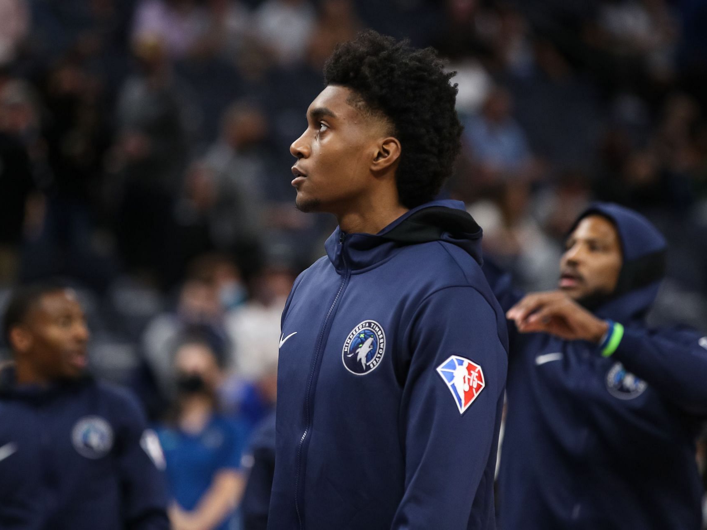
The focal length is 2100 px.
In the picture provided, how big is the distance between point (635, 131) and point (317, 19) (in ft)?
18.0

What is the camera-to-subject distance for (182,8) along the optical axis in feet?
78.7

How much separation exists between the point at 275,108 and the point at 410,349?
64.9ft

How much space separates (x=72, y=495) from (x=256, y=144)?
44.8ft

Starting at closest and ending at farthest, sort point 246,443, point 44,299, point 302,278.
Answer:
point 302,278, point 44,299, point 246,443

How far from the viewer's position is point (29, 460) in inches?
343

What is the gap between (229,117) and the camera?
22.8 meters

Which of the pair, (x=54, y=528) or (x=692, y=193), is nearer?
(x=54, y=528)

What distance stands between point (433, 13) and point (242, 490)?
54.6 ft

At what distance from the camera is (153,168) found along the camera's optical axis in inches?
787

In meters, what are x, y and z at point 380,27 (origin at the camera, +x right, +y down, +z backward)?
(0.36, -3.16, -27.95)

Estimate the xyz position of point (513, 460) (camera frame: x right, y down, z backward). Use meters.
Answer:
(0.62, 0.76, -8.18)

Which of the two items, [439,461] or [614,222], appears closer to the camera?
[439,461]

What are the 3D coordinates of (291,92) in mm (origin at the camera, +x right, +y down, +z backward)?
(-738, -2050, -24938)

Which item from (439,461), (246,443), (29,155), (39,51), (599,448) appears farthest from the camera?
(39,51)

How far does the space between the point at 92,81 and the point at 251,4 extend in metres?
6.75

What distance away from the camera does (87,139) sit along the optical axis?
19659 millimetres

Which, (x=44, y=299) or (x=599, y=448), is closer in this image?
(x=599, y=448)

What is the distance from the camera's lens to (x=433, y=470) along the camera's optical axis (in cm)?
476

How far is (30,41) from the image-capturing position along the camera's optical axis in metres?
21.5

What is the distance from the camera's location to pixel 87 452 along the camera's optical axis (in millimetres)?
8876

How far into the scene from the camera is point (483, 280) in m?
5.27

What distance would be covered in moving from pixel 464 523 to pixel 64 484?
421 cm
